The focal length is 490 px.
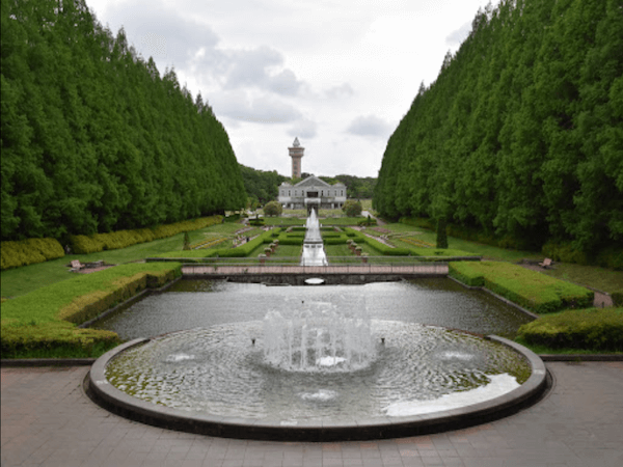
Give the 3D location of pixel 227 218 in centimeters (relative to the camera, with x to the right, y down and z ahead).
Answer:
(-1217, -219, 7075)

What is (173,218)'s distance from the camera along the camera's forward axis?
1639 inches

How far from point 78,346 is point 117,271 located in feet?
29.5

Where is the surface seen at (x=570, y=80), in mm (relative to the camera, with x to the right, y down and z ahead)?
(11858, -7010, 22250)

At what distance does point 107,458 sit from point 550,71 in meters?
24.5

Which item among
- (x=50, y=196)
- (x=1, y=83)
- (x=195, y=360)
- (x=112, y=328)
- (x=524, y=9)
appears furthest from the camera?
(x=524, y=9)

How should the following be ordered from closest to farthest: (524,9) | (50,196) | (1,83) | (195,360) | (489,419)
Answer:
(489,419), (195,360), (1,83), (50,196), (524,9)

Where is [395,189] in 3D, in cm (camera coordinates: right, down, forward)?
(1026, -542, 5966)

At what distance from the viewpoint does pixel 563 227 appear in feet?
77.1

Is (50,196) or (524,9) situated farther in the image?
(524,9)

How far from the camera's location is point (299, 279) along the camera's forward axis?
21.0 metres

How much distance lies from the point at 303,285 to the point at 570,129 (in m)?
14.7

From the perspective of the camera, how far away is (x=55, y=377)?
28.7 feet

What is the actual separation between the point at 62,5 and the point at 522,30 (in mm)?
27676

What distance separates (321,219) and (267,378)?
69112mm

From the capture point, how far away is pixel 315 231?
49.2 m

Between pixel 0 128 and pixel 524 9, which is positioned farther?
pixel 524 9

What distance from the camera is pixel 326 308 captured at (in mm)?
15531

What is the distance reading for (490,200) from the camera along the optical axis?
3014cm

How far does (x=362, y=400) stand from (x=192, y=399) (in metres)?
2.76

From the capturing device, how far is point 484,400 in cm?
777

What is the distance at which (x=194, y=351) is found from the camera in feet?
34.7

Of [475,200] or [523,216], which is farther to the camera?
[475,200]
